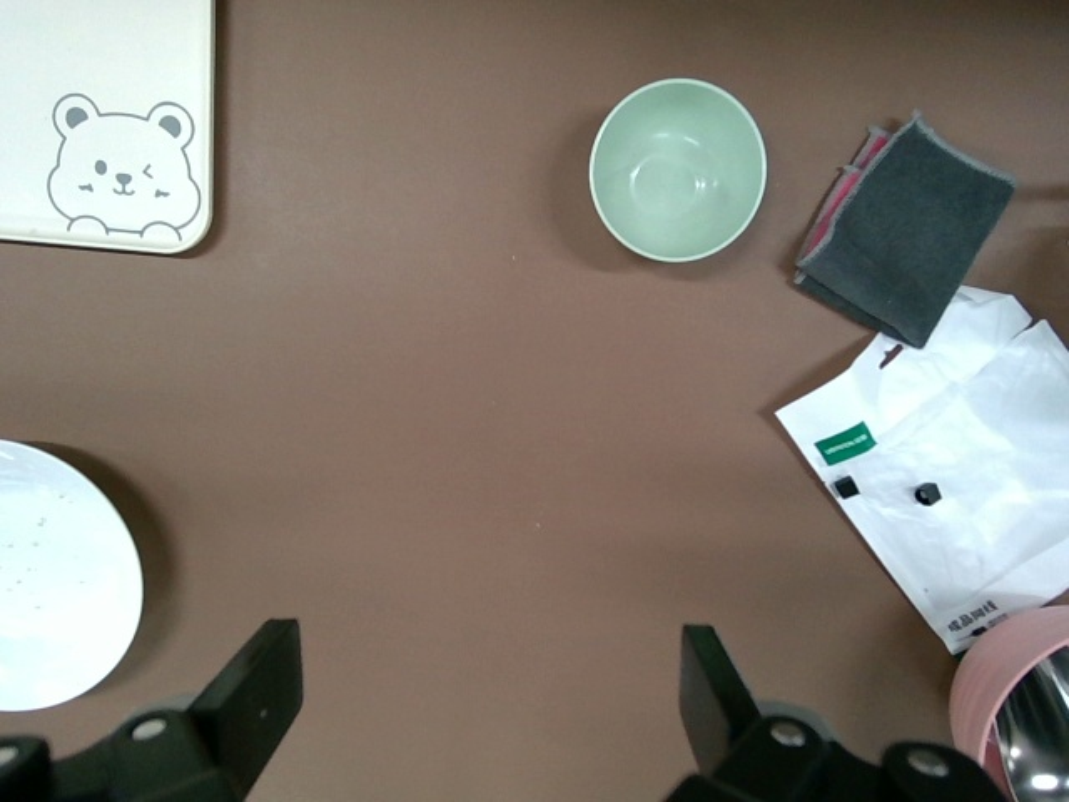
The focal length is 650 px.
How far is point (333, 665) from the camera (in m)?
0.550
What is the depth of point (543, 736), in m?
0.561
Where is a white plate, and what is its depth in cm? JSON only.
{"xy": [69, 555], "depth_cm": 53.0}
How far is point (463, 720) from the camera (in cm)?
55.9
